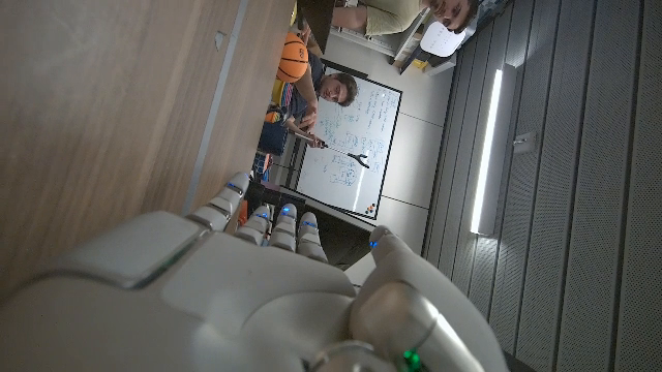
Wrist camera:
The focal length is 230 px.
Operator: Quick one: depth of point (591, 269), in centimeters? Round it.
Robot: 108 centimeters
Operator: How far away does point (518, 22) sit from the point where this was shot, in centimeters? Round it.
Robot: 182 centimeters
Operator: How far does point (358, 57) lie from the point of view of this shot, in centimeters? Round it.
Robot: 233 centimeters
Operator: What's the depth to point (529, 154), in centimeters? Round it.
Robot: 149 centimeters
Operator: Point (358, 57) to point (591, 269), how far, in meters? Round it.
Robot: 2.23 meters
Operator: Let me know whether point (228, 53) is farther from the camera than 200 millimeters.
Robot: Yep
